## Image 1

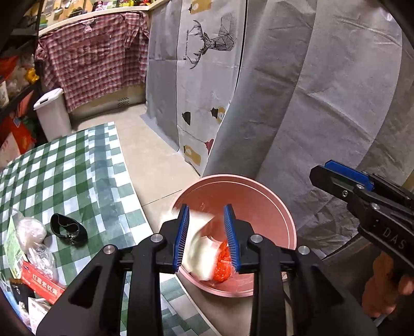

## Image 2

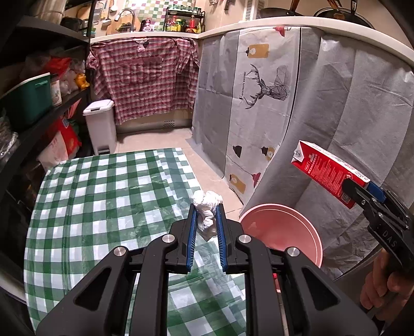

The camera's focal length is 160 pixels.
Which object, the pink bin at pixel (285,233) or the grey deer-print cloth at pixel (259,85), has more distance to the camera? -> I'd go with the grey deer-print cloth.
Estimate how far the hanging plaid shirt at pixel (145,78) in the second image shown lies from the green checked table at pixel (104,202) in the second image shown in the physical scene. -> About 984 mm.
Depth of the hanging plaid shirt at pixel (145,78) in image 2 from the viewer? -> 940 mm or so.
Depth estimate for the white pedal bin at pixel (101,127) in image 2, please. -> It's 823 mm away.
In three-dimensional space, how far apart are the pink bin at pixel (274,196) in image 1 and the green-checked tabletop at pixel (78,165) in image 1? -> I'd say 434 mm.
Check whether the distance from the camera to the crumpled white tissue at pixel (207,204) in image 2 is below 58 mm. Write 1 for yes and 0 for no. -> 0
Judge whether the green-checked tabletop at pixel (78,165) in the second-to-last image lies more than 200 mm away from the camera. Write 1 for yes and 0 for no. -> 1
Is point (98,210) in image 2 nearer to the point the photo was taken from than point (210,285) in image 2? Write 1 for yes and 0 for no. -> 0
